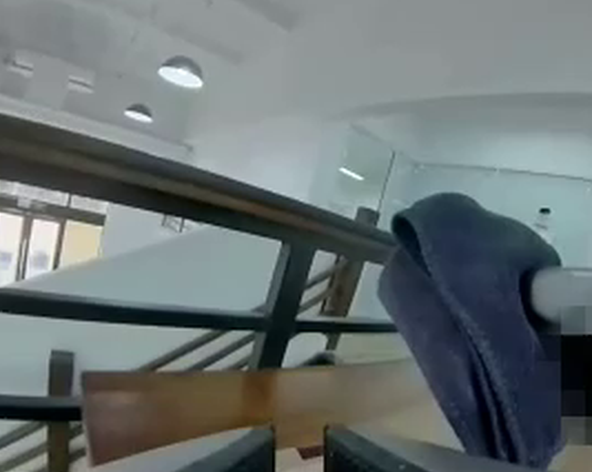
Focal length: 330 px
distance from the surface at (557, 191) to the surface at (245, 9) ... 459.5 cm
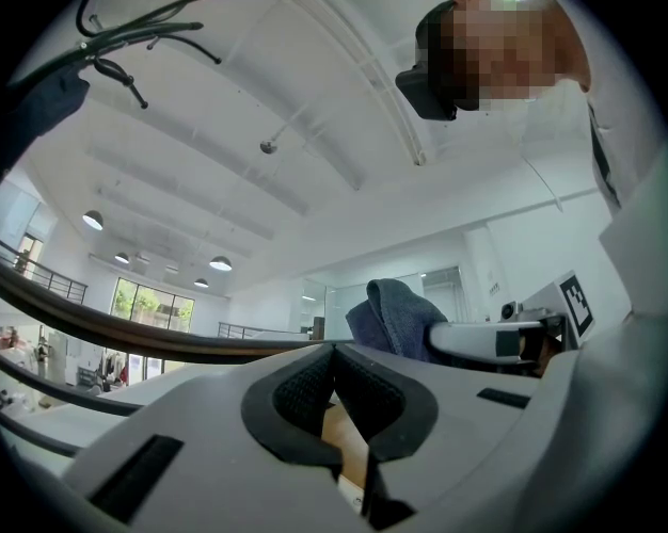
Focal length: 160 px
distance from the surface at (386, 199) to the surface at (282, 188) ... 227.4 cm
